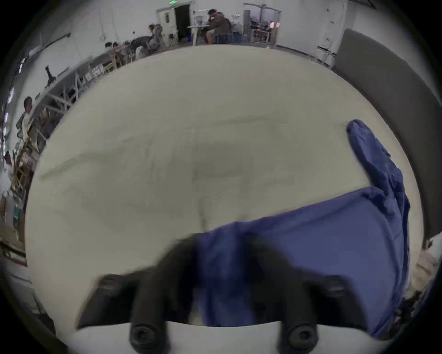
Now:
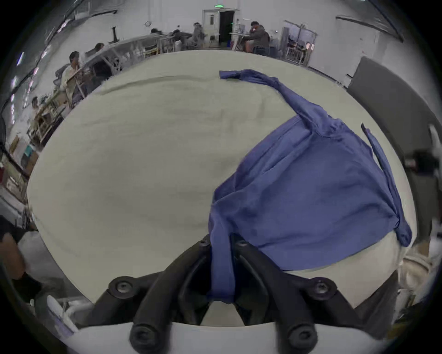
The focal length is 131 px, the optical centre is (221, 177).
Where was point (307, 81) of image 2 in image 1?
[291, 76]
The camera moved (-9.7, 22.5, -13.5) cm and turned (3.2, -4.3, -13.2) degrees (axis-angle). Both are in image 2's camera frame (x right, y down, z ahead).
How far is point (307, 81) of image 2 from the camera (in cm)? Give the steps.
Same point in image 1: (291, 76)
Lens distortion: too large to triangulate
Depth ≈ 45.4 cm
